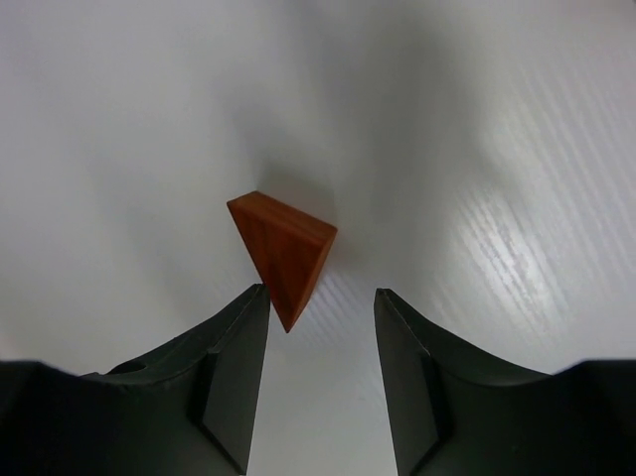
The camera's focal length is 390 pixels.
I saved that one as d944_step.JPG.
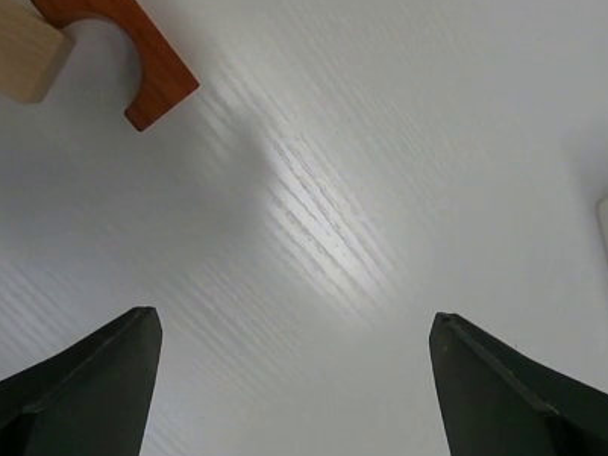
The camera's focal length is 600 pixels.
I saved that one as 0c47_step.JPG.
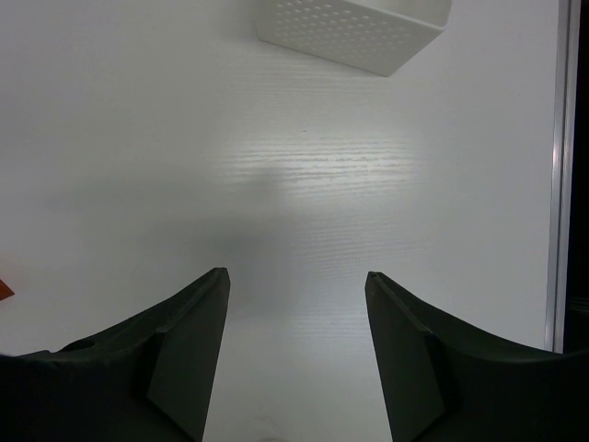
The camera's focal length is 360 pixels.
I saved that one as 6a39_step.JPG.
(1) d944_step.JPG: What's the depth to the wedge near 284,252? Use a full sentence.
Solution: The range from the camera to the wedge near 284,252 is 14.8 centimetres.
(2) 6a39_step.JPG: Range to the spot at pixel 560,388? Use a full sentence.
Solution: The distance from the camera to the spot at pixel 560,388 comes out to 4.2 centimetres.
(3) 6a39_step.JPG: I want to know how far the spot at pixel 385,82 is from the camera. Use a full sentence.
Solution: The z-distance from the camera to the spot at pixel 385,82 is 31.3 centimetres.
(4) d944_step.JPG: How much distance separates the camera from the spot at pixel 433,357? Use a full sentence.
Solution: The range from the camera to the spot at pixel 433,357 is 8.2 centimetres.
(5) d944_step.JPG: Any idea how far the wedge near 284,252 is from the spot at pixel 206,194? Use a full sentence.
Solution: A straight line from the wedge near 284,252 to the spot at pixel 206,194 would be 5.8 centimetres long.
